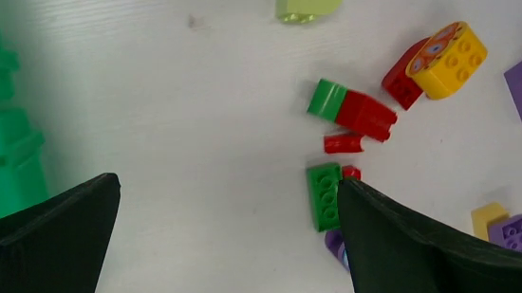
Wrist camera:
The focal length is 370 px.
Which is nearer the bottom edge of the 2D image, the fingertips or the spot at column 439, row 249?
the spot at column 439, row 249
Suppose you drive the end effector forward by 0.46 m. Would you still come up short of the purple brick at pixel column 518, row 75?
no
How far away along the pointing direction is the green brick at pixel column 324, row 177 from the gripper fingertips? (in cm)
10.9 cm
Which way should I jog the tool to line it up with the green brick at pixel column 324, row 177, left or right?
right
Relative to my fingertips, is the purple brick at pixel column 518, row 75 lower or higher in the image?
higher
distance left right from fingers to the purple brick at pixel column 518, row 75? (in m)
0.282 m right
